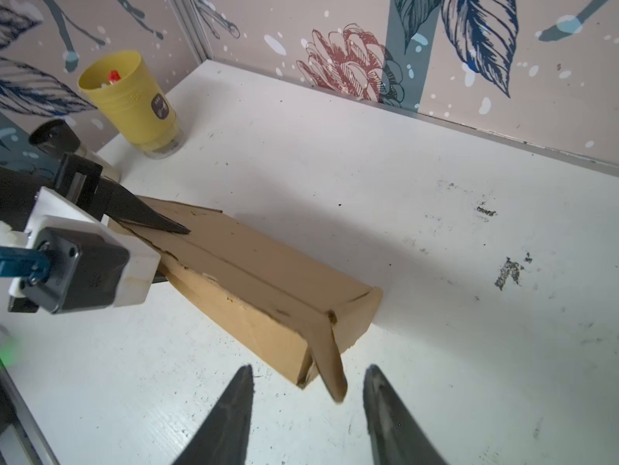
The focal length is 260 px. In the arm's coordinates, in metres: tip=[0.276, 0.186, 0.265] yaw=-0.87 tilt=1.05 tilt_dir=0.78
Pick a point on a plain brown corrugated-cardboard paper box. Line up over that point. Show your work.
Plain brown corrugated-cardboard paper box: at (298, 312)
Spot straight below the gripper: (338, 399)
Gap right in the picture ≈ -0.013 m
Gap up in the picture ≈ 0.039 m
Picture right, in the arm's axes = (cos(yaw), sin(yaw)) = (cos(-0.87), sin(-0.87)) = (0.645, -0.764)
Picture up, in the arm's axes = (-sin(yaw), cos(yaw)) = (0.764, 0.645)
Move = gap right · picture right + gap up · picture up = -0.013 · (0.645, -0.764) + 0.039 · (0.764, 0.645) = (0.021, 0.035) m
New position = tip + move = (0.276, 0.186) + (0.021, 0.035) = (0.297, 0.221) m
Distance to move = √(0.021² + 0.035²) = 0.041 m
Lined up already (within 0.02 m)? 0.041 ≥ 0.02, so no
